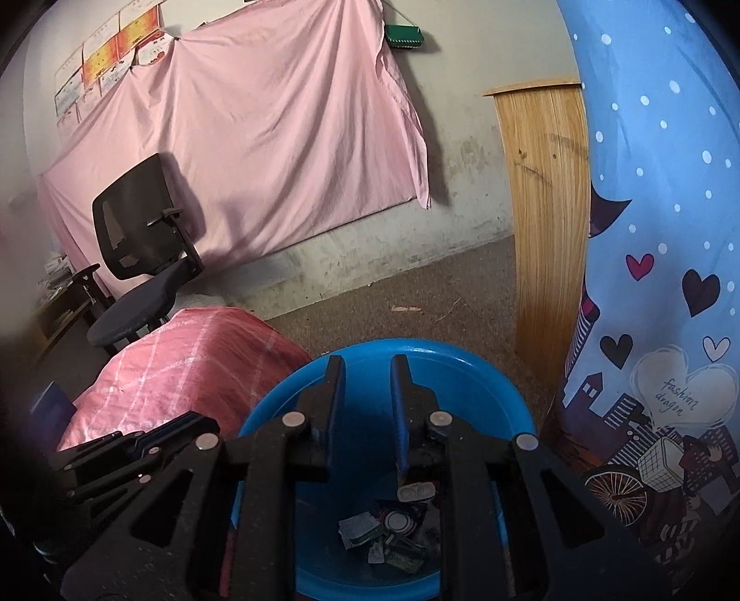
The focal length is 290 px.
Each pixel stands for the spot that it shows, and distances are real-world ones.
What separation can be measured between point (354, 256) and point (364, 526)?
3.627ft

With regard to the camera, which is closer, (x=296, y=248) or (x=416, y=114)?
(x=416, y=114)

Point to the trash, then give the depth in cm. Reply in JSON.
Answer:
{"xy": [393, 527], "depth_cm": 30.3}

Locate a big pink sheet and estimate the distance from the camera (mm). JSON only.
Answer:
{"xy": [259, 153], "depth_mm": 973}

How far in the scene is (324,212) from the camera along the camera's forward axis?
3.741ft

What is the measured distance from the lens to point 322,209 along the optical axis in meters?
1.126

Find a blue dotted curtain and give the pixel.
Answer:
(657, 185)

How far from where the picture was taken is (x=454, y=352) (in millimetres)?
267

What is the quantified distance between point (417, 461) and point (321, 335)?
1.113m

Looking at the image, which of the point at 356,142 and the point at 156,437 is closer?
the point at 156,437

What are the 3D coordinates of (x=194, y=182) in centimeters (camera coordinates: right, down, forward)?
(-71.4, -47.0, 97.1)

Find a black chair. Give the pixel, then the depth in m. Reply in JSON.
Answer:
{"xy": [139, 250], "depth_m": 0.942}

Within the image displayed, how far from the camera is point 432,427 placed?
0.073 meters

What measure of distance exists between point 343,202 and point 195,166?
2.167 feet

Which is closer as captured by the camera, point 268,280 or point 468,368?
point 468,368

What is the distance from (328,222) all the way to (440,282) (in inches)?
21.49

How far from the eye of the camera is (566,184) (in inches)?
13.95

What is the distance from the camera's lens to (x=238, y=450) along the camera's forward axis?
6.9cm

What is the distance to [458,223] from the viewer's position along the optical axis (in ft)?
4.237

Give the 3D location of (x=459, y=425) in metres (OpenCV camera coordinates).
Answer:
(0.027, 0.038, 0.073)

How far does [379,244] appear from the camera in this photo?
1284mm
